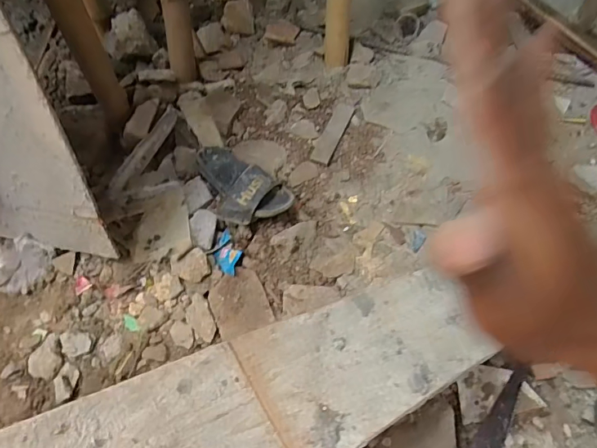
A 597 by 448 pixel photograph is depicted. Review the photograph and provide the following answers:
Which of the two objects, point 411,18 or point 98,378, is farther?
point 411,18

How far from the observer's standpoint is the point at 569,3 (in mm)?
1493

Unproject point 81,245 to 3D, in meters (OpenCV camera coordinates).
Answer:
(-0.408, 0.040, 0.799)

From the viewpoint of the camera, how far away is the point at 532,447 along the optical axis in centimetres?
72.5

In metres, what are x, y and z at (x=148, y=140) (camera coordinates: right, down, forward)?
(-0.361, -0.201, 1.023)

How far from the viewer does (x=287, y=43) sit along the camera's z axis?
1.23 metres

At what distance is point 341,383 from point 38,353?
580 mm

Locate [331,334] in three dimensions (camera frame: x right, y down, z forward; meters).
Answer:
(0.042, 0.142, 0.544)

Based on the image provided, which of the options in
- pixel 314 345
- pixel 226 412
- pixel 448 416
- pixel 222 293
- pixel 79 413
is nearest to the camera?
pixel 79 413

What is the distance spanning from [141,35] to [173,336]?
2.734ft

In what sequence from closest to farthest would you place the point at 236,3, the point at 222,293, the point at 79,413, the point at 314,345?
1. the point at 79,413
2. the point at 314,345
3. the point at 222,293
4. the point at 236,3

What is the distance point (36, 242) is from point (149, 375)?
0.54 m

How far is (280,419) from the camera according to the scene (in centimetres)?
44.5

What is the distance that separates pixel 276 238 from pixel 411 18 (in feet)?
3.02

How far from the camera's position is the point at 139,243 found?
874 mm

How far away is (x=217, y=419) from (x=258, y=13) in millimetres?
1231

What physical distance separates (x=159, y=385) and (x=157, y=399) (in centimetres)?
1.4

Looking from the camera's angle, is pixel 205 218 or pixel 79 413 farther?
pixel 205 218

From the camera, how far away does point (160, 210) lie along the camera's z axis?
910 millimetres

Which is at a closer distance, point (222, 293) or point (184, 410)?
point (184, 410)

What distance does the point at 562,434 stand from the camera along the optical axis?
72.2 cm

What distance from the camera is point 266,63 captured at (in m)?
1.23

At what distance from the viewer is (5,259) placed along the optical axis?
86.9 cm
